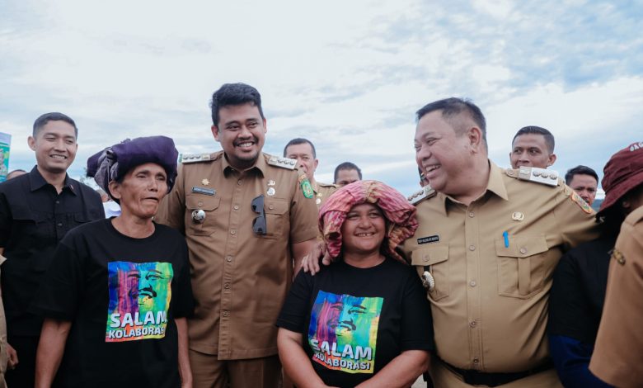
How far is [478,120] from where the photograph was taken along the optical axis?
2.73 metres

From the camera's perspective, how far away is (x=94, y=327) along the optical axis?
2.29 metres

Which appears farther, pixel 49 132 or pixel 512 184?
pixel 49 132

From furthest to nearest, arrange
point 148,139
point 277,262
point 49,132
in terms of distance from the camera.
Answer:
point 49,132 → point 277,262 → point 148,139

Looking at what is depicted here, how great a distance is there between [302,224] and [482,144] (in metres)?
1.28

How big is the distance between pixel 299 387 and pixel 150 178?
54.3 inches

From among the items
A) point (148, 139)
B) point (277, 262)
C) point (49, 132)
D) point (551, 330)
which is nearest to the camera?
point (551, 330)

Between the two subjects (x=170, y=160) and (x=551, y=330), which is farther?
(x=170, y=160)

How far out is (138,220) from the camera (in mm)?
2512

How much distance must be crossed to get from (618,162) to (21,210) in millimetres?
3753

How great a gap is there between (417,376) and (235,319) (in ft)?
3.94

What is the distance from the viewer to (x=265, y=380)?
297cm

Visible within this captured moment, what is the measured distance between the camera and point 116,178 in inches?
97.7

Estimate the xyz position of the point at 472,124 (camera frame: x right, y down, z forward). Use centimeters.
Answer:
(89, -41, 267)

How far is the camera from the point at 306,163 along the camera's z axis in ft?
20.7

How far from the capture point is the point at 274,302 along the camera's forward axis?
2.99 m

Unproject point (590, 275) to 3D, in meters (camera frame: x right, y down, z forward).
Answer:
(1.22, 0.37, 2.06)

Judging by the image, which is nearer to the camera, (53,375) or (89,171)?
(53,375)

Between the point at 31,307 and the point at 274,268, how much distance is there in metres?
1.36

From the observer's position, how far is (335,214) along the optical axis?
251 cm

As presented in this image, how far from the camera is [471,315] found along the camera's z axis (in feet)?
7.57

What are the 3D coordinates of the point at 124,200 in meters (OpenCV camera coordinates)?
(-1.08, 0.03, 2.49)

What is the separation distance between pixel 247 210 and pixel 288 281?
0.57m
